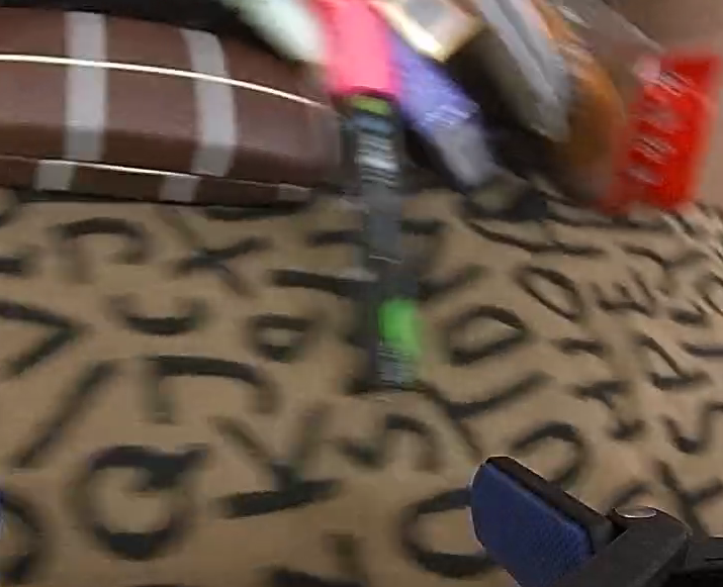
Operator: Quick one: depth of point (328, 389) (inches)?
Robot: 8.2 inches.
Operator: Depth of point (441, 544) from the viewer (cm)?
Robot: 18.5 centimetres.
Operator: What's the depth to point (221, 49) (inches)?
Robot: 9.5 inches.
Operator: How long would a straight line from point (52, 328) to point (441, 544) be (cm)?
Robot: 11.6 centimetres.
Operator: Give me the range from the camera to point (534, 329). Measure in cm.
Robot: 25.4 centimetres.
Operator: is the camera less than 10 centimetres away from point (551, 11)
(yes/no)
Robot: No.
